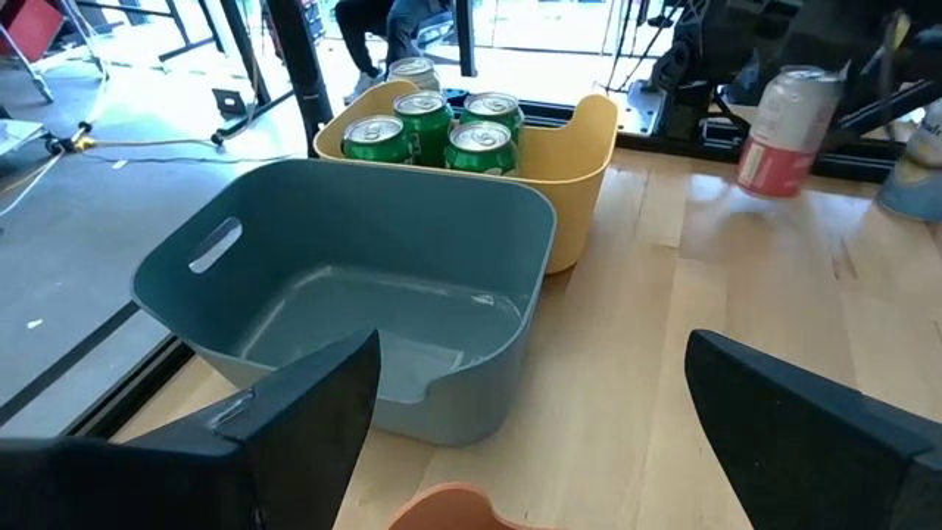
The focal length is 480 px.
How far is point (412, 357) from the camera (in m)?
0.401
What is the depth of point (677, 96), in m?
0.591
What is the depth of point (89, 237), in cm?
212.8
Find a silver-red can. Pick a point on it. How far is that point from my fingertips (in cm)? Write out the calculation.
Where the fingertips would meet: at (519, 353), depth ≈ 11.0 cm
Silver-red can: at (780, 131), depth ≈ 46.4 cm
Forward = object depth − fingertip depth = 46.4 − 11.0 = 35.4 cm
Right of the fingertips ≈ 29.0 cm
Down from the fingertips ≈ -15.5 cm
Distance = √(forward² + right² + down²) = √(35.4² + 29.0² + (-15.5)²) = 48.3 cm
